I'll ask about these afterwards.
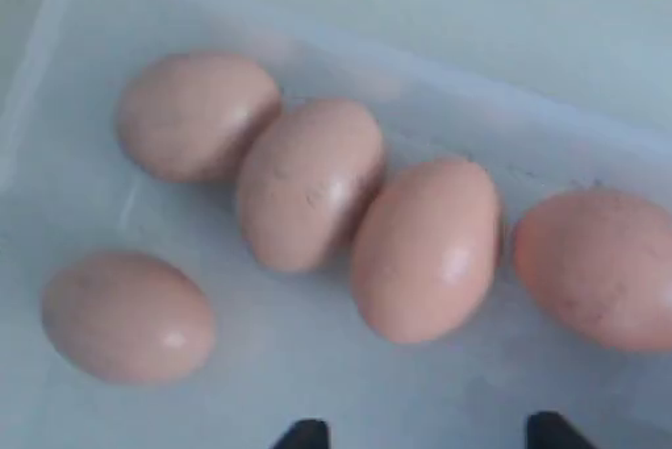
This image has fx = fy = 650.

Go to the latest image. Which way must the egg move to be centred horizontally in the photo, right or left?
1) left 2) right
2)
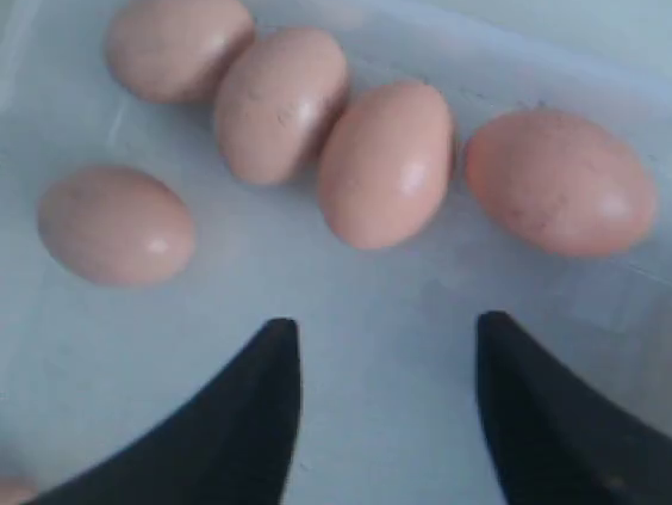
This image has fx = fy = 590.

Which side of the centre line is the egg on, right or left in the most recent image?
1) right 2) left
2)
